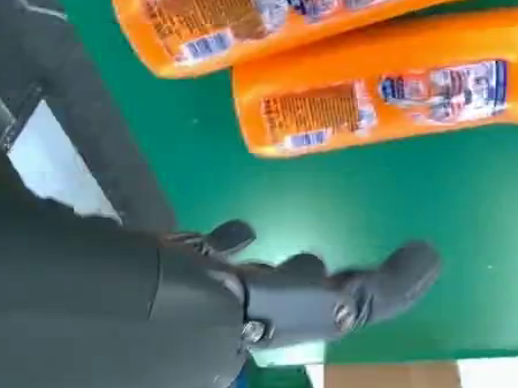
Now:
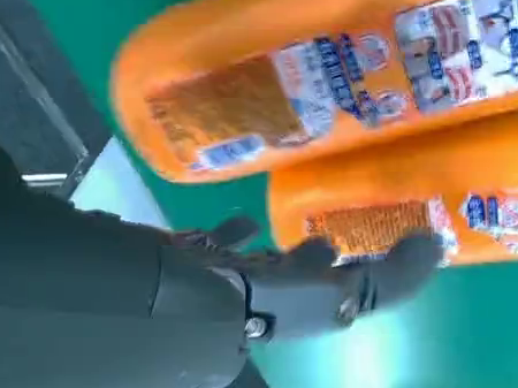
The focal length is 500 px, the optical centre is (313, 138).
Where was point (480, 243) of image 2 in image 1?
[392, 114]
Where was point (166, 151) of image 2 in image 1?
[156, 46]
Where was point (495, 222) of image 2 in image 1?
[402, 97]
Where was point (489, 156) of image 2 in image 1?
[396, 48]
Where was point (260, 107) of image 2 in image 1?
[231, 7]
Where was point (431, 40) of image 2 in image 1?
out of view
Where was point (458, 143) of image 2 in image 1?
[374, 40]
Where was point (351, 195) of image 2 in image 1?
[297, 81]
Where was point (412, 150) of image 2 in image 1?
[341, 46]
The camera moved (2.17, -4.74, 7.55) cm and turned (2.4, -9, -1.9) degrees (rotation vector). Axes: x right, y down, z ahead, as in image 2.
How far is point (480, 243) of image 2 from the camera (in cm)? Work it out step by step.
In image 1: (392, 114)
Lens distortion: small
Corrected for the turn = (392, 114) rotated by (-2.4, 9, 1.9) degrees = (476, 139)
Parallax in y = 139 − 243 = -104 px
Pixels from centre = 139 − 138 = 1 px
Depth = (focal length × move down − pixels from centre × move ahead) / parallax = (500 × (-4.74) − 1 × 7.55) / (-104) = (-2370 − 7.55) / (-104) = -2377.55 / (-104) = 22.9 cm
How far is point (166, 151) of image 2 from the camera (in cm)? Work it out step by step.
In image 1: (156, 46)
Lens distortion: small
Corrected for the turn = (156, 46) rotated by (-2.4, 9, 1.9) degrees = (242, 67)
Parallax in y = 67 − 151 = -84 px
Pixels from centre = 67 − 138 = -71 px
Depth = (focal length × move down − pixels from centre × move ahead) / parallax = (500 × (-4.74) − (-71) × 7.55) / (-84) = (-2370 − (-536.05)) / (-84) = -1833.95 / (-84) = 21.8 cm
